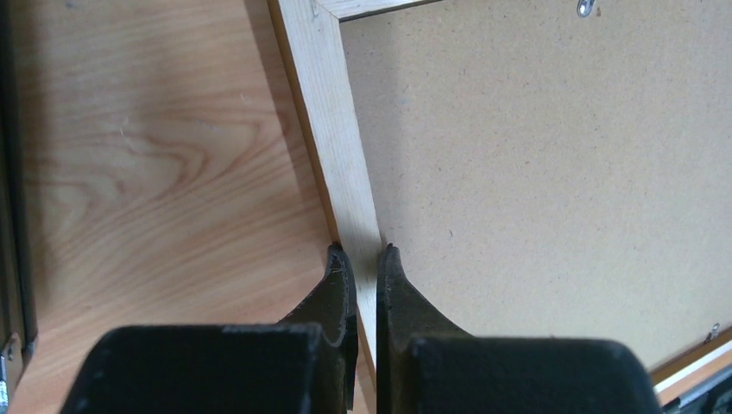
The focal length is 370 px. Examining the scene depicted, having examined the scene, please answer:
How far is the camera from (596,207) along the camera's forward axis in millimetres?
202

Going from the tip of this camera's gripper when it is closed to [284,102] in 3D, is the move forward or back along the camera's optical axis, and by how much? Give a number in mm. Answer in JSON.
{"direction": "back", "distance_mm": 23}

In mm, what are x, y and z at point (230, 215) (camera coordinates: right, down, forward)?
(-52, 2, 135)

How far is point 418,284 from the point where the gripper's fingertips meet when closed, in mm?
39

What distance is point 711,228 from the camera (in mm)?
258

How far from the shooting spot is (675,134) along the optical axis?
20.2cm

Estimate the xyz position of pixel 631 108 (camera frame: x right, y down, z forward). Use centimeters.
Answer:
(12.8, -5.1, 18.2)

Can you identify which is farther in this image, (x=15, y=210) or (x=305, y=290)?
(x=305, y=290)

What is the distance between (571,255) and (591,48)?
0.110 m

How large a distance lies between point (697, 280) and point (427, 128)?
27.8 centimetres

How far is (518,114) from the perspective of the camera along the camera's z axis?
15.9 centimetres

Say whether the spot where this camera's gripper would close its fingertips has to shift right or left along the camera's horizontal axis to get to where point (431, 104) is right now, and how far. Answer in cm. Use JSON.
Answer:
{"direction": "right", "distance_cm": 2.4}

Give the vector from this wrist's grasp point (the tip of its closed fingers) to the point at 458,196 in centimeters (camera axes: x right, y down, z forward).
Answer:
(3.9, -2.4, 1.5)

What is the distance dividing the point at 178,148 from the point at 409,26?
8.7 centimetres

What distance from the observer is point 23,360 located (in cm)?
10.8

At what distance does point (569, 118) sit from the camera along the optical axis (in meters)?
0.170

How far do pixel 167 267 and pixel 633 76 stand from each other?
8.59 inches

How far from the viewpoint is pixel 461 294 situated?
18.9cm

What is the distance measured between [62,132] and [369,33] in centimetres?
9.7

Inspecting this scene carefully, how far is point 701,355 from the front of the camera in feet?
1.128

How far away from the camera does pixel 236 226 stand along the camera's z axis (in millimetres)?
138

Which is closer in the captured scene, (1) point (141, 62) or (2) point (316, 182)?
(1) point (141, 62)

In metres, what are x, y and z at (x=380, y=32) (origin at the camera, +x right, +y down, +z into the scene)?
(0.002, -0.060, 0.124)

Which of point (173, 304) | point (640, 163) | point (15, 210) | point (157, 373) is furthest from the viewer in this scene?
point (640, 163)

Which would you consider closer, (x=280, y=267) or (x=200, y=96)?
(x=200, y=96)

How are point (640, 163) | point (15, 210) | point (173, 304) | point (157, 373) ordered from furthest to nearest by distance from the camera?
point (640, 163) > point (173, 304) > point (15, 210) > point (157, 373)

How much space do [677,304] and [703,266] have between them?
0.035 metres
